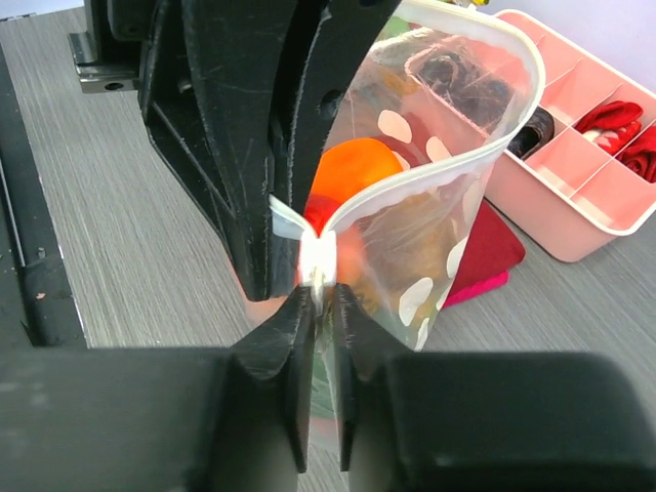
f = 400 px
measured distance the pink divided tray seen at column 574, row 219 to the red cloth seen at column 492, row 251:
0.084 m
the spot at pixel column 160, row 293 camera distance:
0.397 m
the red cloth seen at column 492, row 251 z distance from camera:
0.418 m
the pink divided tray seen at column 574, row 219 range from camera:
0.397 m
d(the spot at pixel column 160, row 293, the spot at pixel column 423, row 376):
0.405 m
